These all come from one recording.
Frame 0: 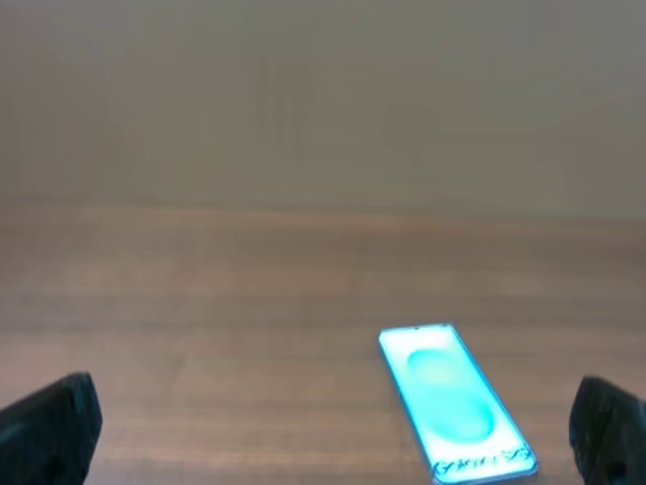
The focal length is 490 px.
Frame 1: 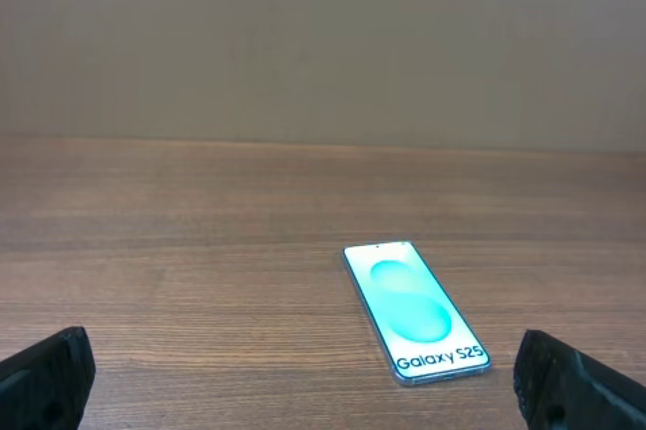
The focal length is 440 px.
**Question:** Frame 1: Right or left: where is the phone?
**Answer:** right

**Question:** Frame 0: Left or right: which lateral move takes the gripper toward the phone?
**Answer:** right

